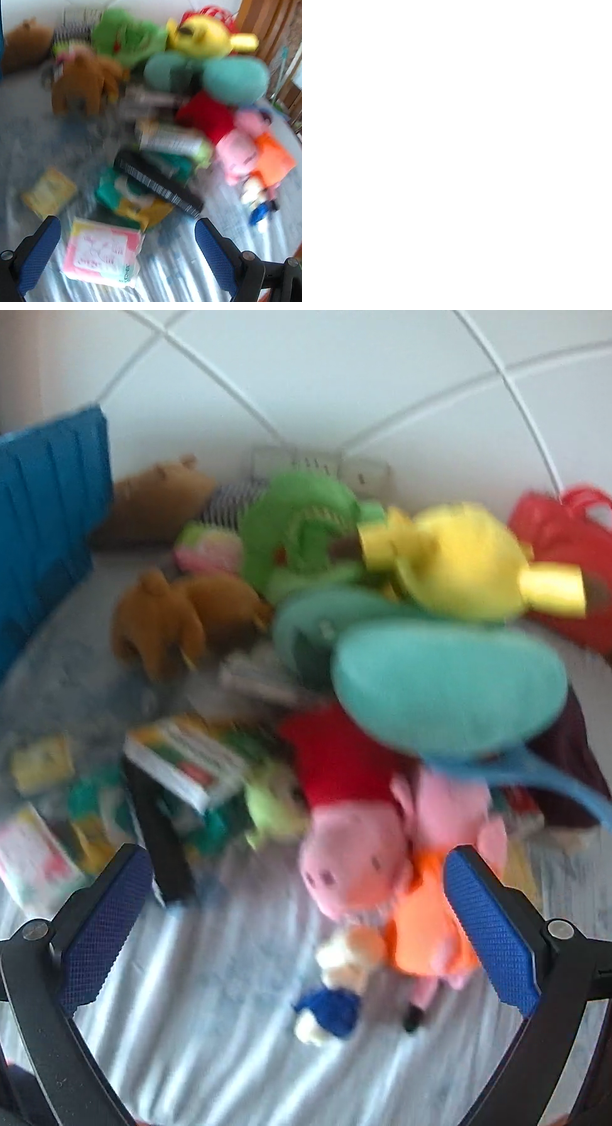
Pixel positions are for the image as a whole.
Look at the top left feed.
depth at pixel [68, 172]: 264 millimetres.
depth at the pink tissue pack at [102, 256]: 167 millimetres.
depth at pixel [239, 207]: 312 millimetres.
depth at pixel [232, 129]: 318 millimetres.
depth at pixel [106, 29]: 364 millimetres.
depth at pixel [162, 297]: 185 millimetres.
